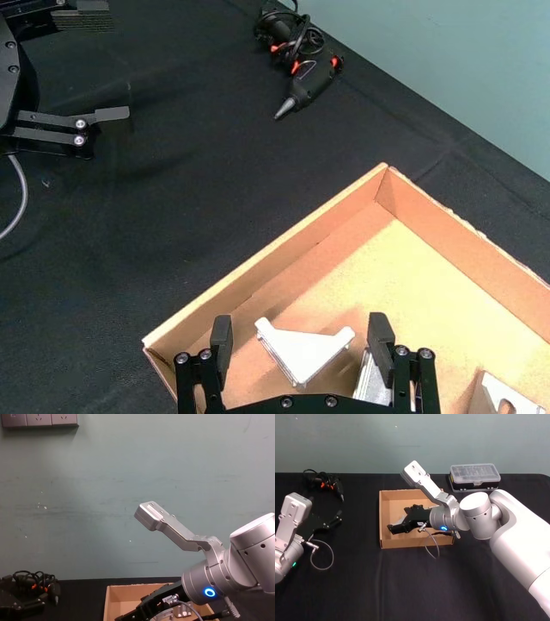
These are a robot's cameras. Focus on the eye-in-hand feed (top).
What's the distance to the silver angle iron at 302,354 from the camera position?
That's 17.6 cm.

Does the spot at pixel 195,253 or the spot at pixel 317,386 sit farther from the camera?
The spot at pixel 195,253 is farther.

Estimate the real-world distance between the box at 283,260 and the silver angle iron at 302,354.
Estimated: 6.7 cm.

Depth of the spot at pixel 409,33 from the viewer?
The depth is 41.3 cm.

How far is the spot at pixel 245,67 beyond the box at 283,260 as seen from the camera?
15.0 cm more distance.

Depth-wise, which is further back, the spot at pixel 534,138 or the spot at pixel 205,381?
The spot at pixel 534,138 is farther.

